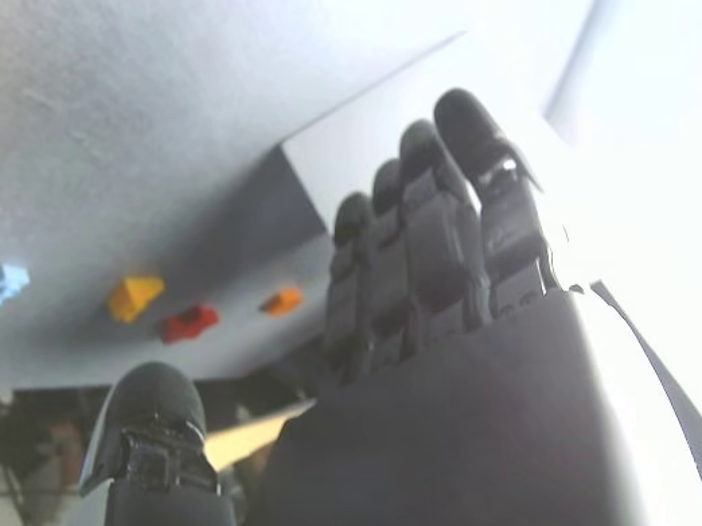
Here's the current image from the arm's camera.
Prompt: From this vantage point, how far off is pixel [297, 0]? Reply in plain English.
Response: It's 0.21 meters away.

Prompt: How far is pixel [326, 38] away from pixel [96, 128]? Reply in plain English.
Response: Just about 0.12 meters.

Prompt: From this vantage point, how far off is pixel [596, 22]? Reply in plain English.
Response: It's roughly 0.35 meters from the lens.

Prompt: Is pixel [96, 128] in excess of 0.13 meters from the lens? True or false?
Response: true

Prompt: Estimate how far from the lens pixel [312, 168] is. Reply in plain English.
Response: It's roughly 0.28 meters from the lens.

